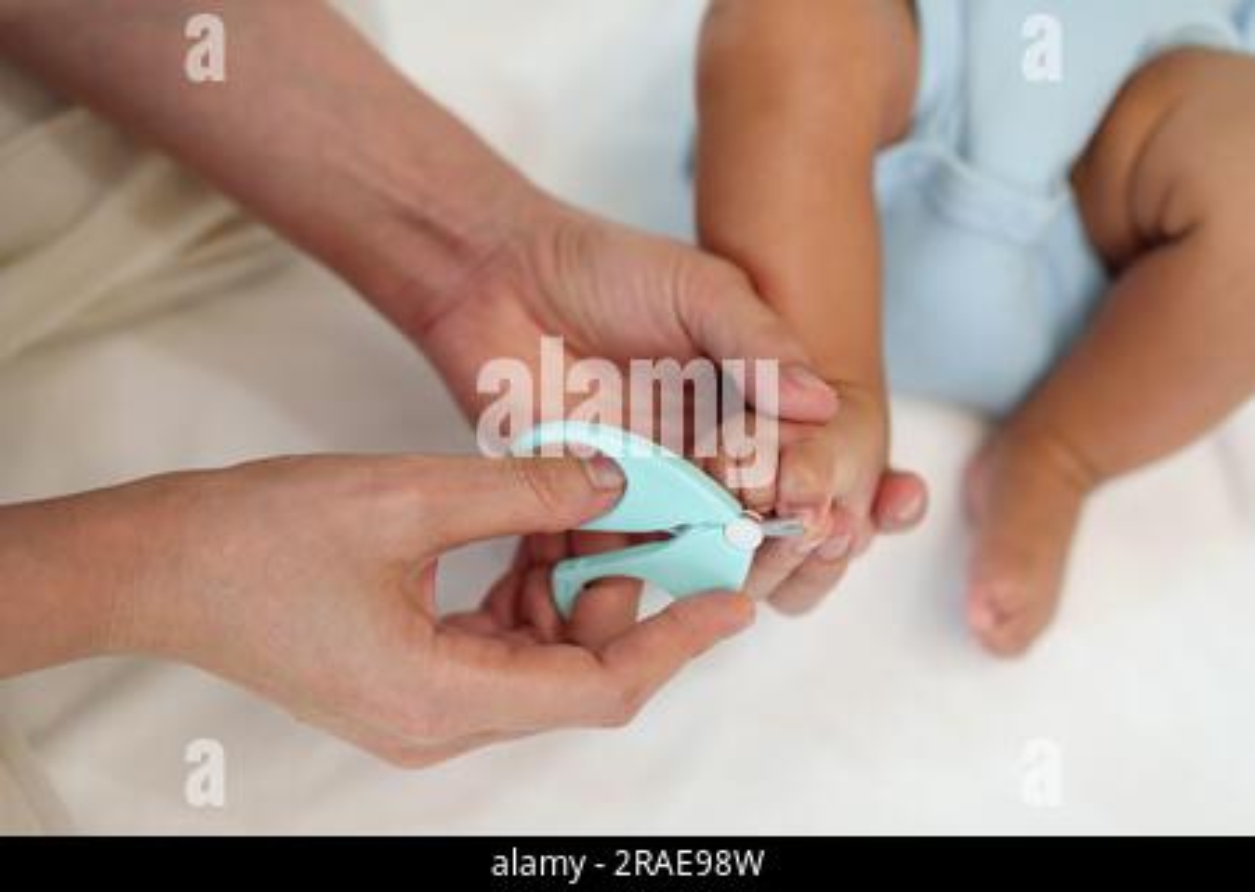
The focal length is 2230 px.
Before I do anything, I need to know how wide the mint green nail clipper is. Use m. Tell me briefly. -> Approximately 0.049 metres.
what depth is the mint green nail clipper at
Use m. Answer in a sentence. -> The depth is 0.572 metres.
